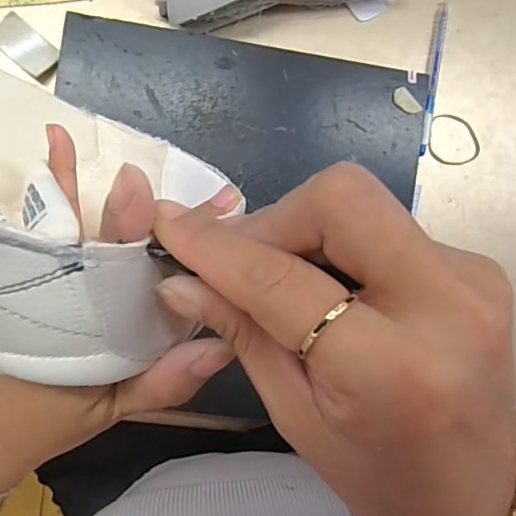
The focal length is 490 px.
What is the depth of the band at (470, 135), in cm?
43.4
